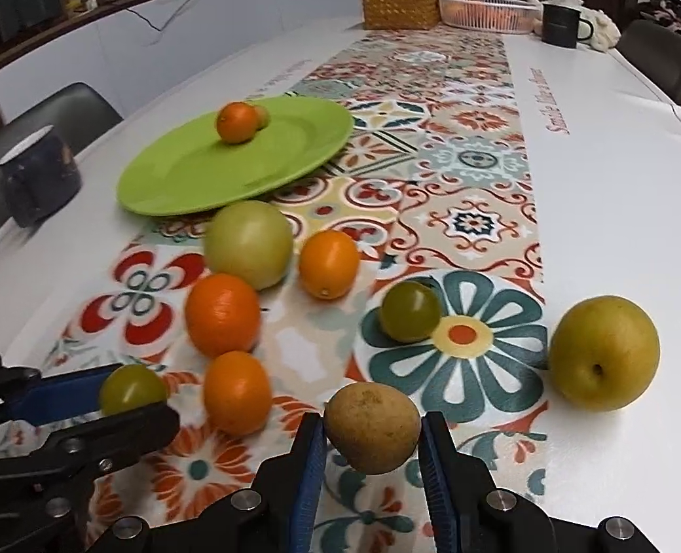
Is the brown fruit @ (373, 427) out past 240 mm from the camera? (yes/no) no
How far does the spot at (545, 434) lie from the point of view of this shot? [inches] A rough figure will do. 6 in
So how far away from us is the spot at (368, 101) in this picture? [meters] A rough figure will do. 0.42 m
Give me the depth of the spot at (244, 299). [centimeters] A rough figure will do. 18 cm
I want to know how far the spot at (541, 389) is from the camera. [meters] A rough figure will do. 0.16 m
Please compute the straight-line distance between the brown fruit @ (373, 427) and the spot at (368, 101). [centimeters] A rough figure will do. 40 cm
